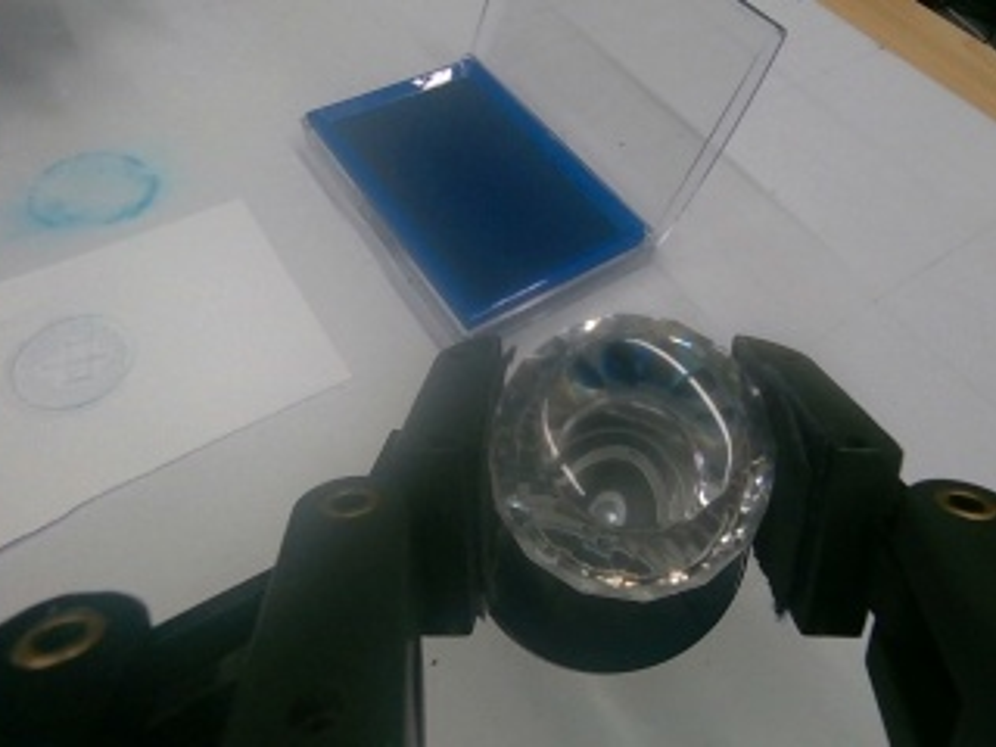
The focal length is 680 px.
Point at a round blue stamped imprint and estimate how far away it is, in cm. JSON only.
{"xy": [98, 188], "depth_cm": 27.5}
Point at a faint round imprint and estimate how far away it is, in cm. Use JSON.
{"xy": [76, 359], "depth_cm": 23.1}
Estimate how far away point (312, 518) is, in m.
0.07
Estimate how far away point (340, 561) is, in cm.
6.3
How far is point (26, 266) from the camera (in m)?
0.25
